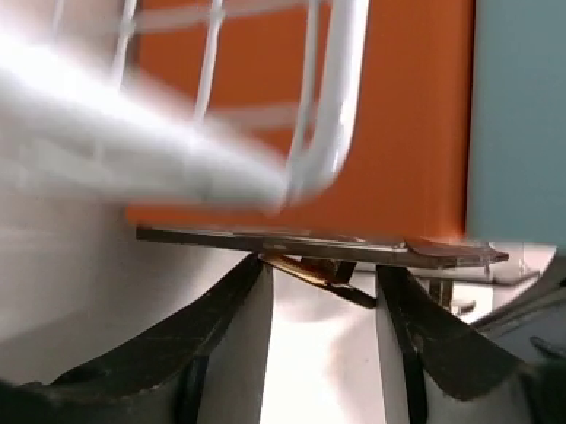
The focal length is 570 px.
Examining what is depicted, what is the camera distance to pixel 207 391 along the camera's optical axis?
7.9 cm

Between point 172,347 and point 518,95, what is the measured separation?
2.54 inches

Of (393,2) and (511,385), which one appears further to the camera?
(393,2)

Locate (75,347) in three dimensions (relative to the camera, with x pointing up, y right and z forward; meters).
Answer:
(-0.027, -0.042, 0.120)

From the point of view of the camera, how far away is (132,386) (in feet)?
0.23

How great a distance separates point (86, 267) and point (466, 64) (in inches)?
3.32

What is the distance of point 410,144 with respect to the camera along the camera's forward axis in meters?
0.09

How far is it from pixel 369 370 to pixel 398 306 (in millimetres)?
169

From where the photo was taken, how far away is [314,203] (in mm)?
97

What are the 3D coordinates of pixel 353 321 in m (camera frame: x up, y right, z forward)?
(-0.046, 0.030, 0.241)

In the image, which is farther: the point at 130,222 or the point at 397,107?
the point at 130,222

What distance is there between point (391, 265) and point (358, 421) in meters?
0.15

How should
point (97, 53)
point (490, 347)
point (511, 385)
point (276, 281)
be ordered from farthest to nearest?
1. point (276, 281)
2. point (97, 53)
3. point (490, 347)
4. point (511, 385)

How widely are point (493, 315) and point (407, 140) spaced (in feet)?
0.49

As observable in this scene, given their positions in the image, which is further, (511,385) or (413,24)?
(413,24)

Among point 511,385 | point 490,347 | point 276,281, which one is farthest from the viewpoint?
point 276,281

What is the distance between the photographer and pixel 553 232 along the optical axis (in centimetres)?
8.0

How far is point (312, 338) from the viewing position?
0.21 metres

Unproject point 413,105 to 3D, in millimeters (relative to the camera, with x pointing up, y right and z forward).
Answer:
(17, 21, 91)

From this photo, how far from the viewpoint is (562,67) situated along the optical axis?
80 millimetres

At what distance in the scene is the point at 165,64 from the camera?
120 mm

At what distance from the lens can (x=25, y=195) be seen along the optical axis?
0.359ft

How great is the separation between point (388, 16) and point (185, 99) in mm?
44
